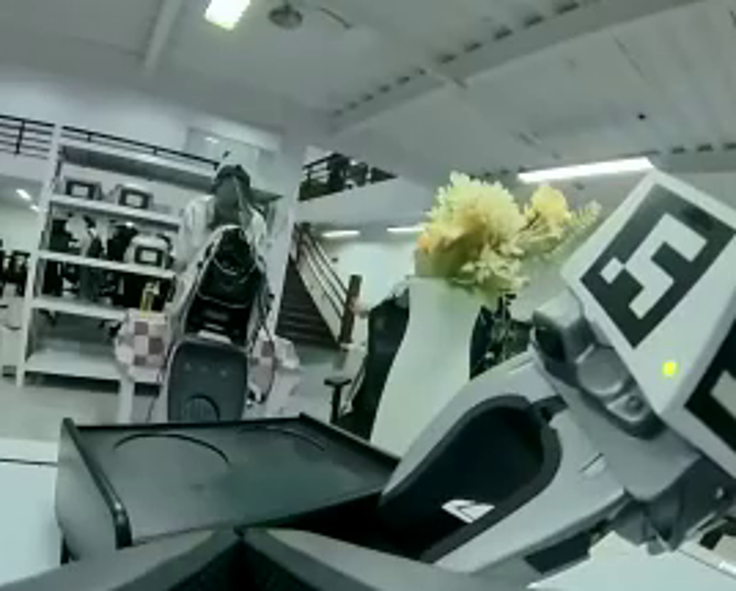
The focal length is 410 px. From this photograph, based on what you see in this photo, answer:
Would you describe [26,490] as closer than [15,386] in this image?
Yes

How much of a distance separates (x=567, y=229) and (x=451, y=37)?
2901 mm

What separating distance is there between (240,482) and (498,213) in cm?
31.8

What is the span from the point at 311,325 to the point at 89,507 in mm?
4925

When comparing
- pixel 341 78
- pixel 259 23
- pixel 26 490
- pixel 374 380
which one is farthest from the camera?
pixel 341 78

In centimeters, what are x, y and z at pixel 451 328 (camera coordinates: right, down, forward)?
(8.0, 3.1, 40.6)

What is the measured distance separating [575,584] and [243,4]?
8.546ft

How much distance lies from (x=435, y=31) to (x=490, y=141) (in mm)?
1722

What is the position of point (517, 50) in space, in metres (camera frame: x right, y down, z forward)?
(1.018, -1.550, 2.551)

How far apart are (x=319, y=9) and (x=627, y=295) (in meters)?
2.79

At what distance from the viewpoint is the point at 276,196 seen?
365.5cm

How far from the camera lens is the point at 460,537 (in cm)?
16.3

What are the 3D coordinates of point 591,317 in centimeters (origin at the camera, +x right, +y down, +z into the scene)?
(8.9, 0.7, 16.4)

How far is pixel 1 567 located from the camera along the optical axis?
0.511 feet

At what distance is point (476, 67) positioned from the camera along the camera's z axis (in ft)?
9.22

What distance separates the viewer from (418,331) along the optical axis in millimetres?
417

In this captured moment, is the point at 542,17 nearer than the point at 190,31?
Yes

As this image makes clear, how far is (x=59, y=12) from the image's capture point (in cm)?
227.5

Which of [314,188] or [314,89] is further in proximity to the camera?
[314,188]

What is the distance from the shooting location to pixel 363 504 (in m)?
0.28

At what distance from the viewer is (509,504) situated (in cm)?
16.1

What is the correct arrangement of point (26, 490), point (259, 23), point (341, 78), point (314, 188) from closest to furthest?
1. point (26, 490)
2. point (259, 23)
3. point (341, 78)
4. point (314, 188)

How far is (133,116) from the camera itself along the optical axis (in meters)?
4.51
